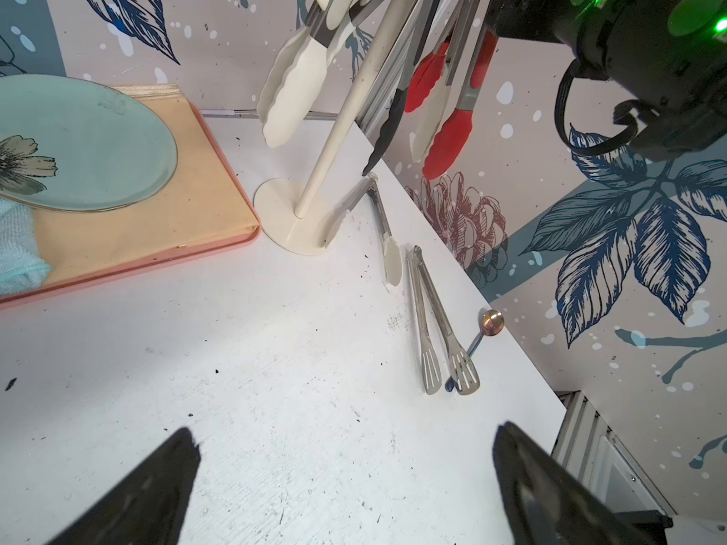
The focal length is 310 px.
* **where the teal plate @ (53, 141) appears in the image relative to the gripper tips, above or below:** above
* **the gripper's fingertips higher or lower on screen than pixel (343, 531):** higher
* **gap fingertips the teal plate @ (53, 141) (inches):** 17.5
